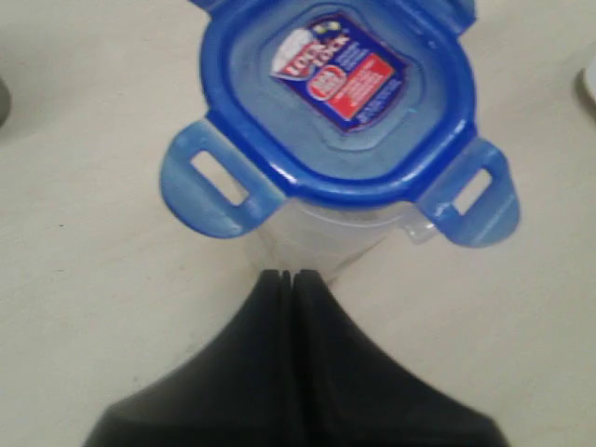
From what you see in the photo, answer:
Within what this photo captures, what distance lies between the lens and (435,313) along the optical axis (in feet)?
0.980

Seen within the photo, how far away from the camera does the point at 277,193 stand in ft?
0.433

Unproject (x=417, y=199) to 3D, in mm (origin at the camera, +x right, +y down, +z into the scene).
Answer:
(37, -1, 140)

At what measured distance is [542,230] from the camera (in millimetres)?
329

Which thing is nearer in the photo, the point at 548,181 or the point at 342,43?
the point at 342,43

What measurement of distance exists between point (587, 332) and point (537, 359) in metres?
0.041

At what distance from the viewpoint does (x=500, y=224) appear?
5.63 inches

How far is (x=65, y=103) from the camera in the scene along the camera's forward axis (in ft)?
1.073

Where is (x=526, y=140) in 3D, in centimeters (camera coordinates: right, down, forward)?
(17.8, -4.8, 35.7)

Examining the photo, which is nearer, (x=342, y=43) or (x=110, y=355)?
(x=342, y=43)

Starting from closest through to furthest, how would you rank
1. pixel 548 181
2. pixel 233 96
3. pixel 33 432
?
pixel 233 96, pixel 33 432, pixel 548 181

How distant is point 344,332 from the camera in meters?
0.088

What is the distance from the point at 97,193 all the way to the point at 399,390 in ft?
0.925

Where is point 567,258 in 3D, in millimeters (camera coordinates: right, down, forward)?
(189, 39, 323)

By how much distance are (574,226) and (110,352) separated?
1.057 ft

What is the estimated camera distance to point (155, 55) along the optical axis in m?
0.351

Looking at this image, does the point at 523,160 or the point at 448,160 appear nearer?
the point at 448,160

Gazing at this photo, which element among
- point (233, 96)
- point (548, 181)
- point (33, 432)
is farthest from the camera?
point (548, 181)

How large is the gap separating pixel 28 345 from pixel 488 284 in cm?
28.8

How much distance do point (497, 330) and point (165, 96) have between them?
280mm

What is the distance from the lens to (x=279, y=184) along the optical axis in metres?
0.132

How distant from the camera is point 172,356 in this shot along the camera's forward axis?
0.893 ft

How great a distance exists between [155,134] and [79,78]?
0.072 meters
